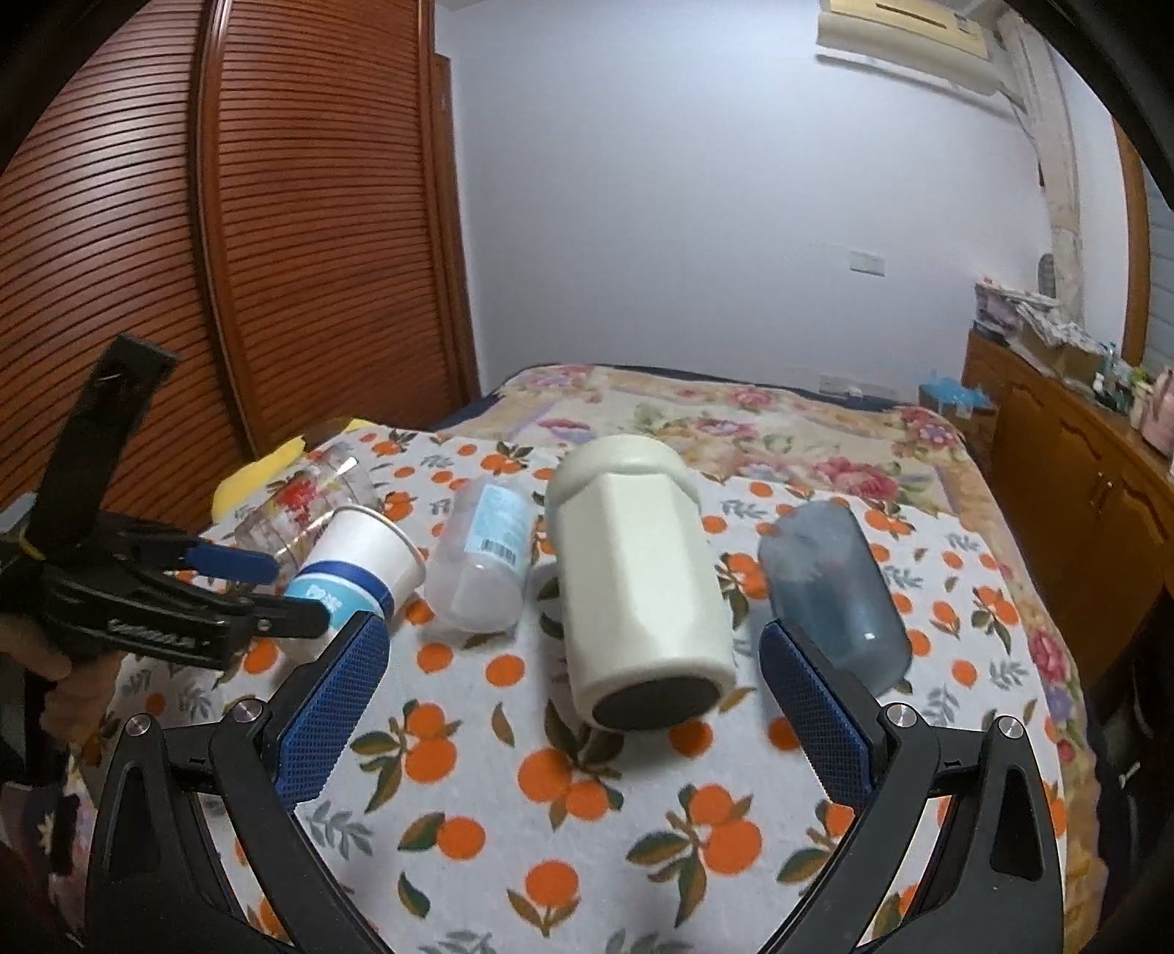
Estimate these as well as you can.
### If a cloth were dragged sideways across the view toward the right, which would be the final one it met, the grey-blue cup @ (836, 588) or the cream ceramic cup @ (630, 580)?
the grey-blue cup

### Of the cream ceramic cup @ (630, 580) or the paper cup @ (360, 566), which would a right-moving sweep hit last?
the cream ceramic cup

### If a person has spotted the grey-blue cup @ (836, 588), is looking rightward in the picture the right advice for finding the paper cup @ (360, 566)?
no

